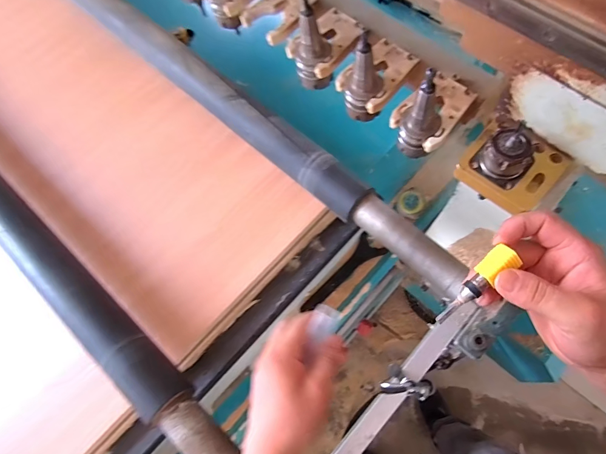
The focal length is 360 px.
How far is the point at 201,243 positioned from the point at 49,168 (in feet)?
1.04

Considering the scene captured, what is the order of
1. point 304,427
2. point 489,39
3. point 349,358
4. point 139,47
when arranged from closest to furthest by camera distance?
point 304,427 < point 489,39 < point 139,47 < point 349,358

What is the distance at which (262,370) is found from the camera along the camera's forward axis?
316 mm

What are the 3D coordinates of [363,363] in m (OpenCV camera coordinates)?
(0.240, 0.544, 1.366)

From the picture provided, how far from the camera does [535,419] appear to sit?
1.20 metres

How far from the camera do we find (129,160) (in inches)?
28.10

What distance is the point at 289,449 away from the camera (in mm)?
278

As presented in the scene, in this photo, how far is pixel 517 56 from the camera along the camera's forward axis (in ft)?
1.18

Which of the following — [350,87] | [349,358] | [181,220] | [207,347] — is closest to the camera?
[350,87]

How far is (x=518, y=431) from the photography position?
3.972ft

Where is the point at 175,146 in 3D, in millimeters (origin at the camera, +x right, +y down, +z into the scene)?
(-230, -146, 721)

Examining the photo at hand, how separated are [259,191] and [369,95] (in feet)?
0.93

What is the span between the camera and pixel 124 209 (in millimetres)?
669

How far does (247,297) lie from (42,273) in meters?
0.28

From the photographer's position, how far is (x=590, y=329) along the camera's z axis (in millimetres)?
204

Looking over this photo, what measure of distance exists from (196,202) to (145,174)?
10.6 cm

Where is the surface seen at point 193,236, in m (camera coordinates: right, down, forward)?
(-0.184, 0.020, 0.655)

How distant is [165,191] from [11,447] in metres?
1.10

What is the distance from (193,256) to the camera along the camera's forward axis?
644 mm

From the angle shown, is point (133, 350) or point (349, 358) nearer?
point (133, 350)

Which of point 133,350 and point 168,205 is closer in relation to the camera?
point 133,350

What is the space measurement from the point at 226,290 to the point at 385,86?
15.74 inches

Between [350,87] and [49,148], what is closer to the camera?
[350,87]
